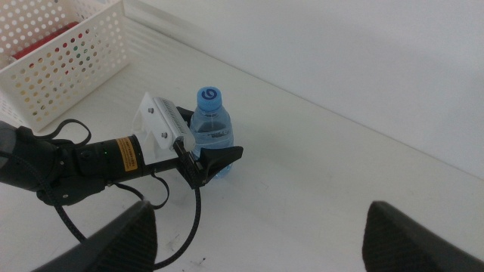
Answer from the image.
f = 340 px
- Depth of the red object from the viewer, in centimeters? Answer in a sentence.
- I'd say 66.6 cm.
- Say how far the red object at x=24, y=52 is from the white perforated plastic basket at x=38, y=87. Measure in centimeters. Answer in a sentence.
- It's about 17.3 cm.
